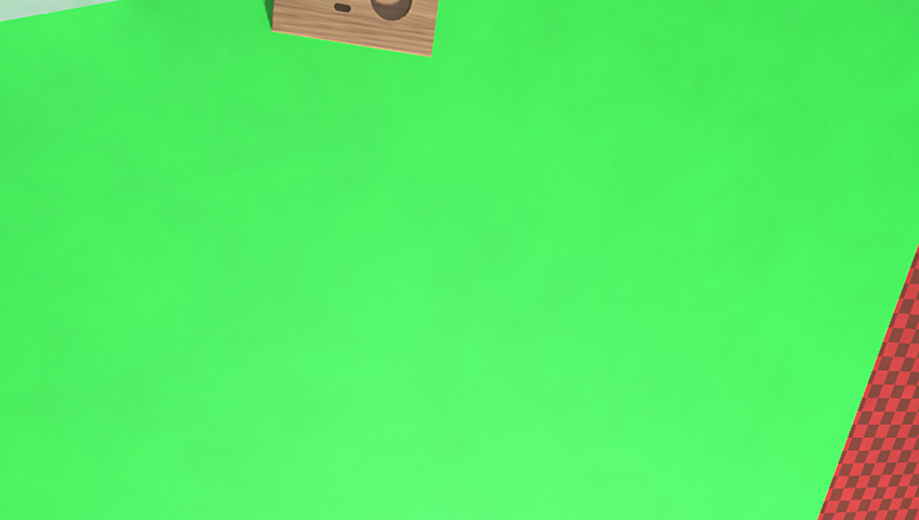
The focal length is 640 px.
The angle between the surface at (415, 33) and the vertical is 90 deg.
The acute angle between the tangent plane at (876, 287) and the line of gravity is 90 deg.
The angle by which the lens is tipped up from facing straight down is 24 deg.
